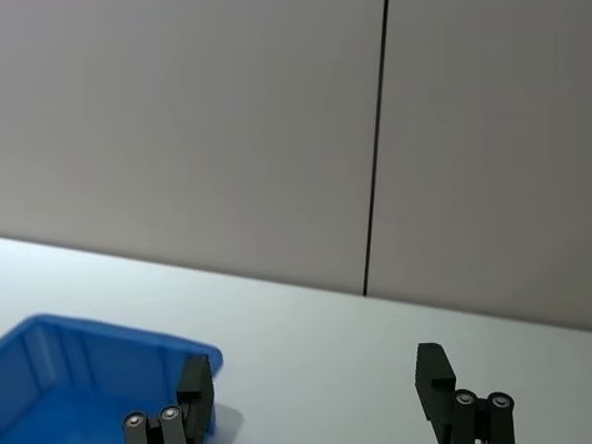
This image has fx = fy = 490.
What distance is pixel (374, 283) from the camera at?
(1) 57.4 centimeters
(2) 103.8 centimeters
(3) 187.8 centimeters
(1)
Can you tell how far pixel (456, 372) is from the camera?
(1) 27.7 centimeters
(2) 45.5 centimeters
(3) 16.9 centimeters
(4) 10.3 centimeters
(2)
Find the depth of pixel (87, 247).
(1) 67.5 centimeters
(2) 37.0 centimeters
(1)
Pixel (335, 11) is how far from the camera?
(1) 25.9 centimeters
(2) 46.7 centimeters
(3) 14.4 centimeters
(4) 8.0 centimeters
(2)
